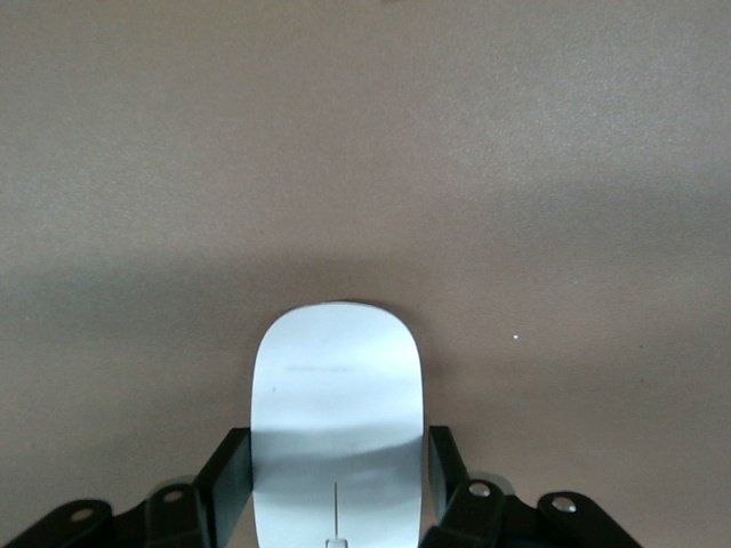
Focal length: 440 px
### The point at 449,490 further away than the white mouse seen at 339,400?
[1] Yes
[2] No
2

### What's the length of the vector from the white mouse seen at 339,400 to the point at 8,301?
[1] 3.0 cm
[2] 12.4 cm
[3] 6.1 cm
2

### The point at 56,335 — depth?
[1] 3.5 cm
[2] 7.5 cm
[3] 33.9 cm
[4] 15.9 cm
4

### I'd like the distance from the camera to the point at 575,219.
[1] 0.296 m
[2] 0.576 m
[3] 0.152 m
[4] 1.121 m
3

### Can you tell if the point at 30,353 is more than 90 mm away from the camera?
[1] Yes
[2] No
1

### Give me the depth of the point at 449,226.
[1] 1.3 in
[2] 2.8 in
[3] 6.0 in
3

